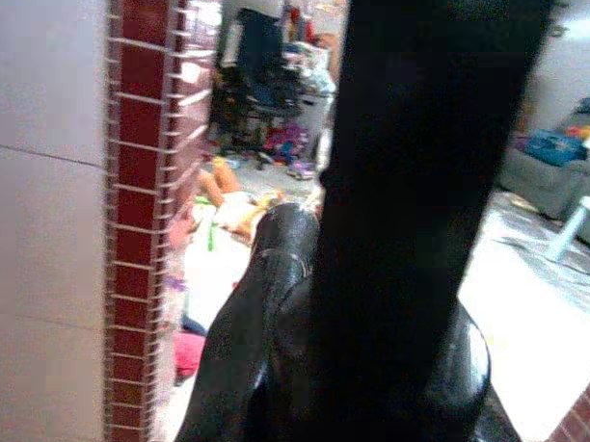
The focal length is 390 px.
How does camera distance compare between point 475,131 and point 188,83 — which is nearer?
point 475,131

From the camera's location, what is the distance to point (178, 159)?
18.42 inches

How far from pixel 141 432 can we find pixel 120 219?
0.374 metres

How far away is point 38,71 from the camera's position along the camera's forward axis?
415 mm

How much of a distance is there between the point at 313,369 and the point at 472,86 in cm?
4.7

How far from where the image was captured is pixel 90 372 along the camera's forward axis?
57.4 centimetres

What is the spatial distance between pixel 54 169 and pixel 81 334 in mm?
237

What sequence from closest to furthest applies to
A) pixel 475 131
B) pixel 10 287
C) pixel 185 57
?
pixel 475 131
pixel 185 57
pixel 10 287

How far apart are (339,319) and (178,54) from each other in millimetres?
410

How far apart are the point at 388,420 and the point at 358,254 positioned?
0.096 ft

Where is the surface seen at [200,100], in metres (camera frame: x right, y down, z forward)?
(-0.124, -0.158, 0.514)

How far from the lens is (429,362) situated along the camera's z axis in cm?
6.0

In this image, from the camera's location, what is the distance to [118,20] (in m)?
0.388

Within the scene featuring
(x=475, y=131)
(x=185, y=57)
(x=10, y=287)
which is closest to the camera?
(x=475, y=131)

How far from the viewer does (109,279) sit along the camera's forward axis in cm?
50.5

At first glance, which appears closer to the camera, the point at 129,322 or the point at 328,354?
the point at 328,354

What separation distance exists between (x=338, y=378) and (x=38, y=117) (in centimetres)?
49.2

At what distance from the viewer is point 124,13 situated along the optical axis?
38.5 cm

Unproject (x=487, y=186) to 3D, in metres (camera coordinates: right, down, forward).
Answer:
(0.026, -0.005, 0.054)

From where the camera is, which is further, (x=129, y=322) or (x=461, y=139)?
(x=129, y=322)

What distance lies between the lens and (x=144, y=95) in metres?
0.414

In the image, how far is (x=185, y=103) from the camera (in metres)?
0.445

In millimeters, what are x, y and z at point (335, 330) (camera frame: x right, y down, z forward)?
(6, 17, 60)
